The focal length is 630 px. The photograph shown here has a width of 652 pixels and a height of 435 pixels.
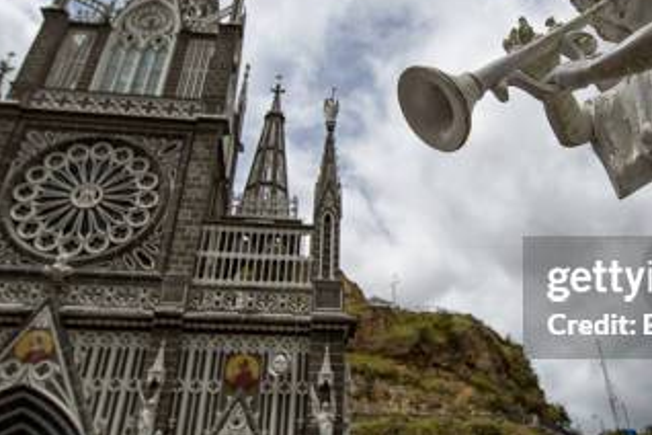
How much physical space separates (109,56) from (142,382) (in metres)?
9.44

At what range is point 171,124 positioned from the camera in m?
16.0

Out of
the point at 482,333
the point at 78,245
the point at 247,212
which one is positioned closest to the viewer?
the point at 78,245

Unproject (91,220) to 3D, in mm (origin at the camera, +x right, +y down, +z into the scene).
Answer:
(-5064, 1, 14766)

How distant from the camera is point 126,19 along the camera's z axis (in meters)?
18.6

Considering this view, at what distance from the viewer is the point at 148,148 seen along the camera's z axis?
15.8 meters

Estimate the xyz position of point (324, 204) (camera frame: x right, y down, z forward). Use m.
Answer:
(0.02, -0.32, 13.92)

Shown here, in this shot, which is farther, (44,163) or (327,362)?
(44,163)

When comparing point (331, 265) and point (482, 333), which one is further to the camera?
point (482, 333)

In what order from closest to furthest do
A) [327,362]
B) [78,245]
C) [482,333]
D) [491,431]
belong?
[327,362]
[78,245]
[491,431]
[482,333]

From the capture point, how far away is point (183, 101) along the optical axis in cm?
1658

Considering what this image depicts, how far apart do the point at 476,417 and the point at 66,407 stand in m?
23.4

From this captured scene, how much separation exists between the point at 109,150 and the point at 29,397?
592 centimetres

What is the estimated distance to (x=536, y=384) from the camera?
1837 inches

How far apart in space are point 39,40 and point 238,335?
32.9ft

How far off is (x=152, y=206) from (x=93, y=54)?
542 centimetres

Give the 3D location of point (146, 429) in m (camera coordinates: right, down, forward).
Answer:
(-2.89, 3.45, 11.33)

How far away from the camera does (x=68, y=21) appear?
18.0 m

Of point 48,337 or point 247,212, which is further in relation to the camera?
point 247,212

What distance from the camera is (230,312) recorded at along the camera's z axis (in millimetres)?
13008

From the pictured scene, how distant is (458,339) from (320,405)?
3293cm

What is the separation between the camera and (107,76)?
1735cm

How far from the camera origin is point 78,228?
14694 millimetres
